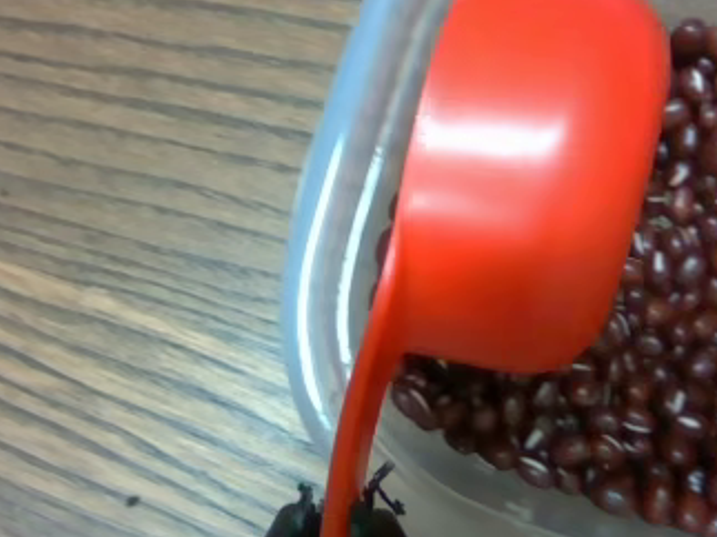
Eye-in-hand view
<question>Nearer to camera: the spot at pixel (511, 418), or the spot at pixel (205, 194)?</question>
<answer>the spot at pixel (511, 418)</answer>
<question>Work out whether the spot at pixel (367, 129) or the spot at pixel (274, 320) is the more distant one.</question>
<answer>the spot at pixel (274, 320)</answer>
<question>which is nearer, the spot at pixel (529, 160) or the spot at pixel (180, 278)</question>
<answer>the spot at pixel (529, 160)</answer>
